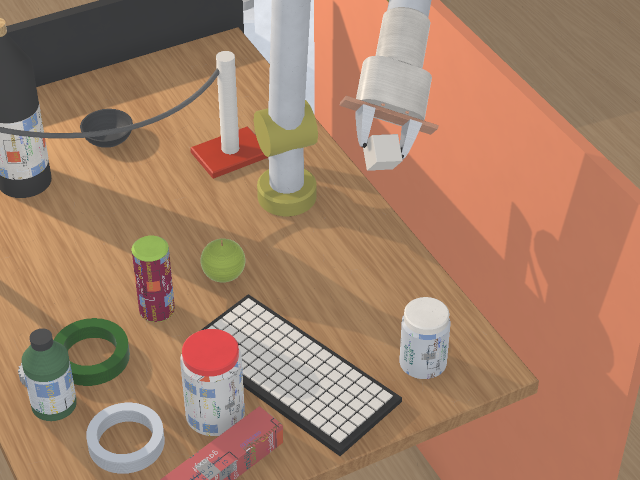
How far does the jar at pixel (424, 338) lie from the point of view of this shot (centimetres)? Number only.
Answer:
195
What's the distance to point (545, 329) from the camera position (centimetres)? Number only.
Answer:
231
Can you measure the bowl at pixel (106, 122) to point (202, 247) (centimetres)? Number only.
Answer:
35
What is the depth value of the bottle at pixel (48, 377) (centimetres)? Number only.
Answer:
189
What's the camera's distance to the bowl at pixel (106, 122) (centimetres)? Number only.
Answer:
242
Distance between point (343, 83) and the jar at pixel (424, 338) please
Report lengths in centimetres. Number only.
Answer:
90
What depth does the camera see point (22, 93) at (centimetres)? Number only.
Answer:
216
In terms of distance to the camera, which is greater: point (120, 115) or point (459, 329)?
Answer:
point (120, 115)
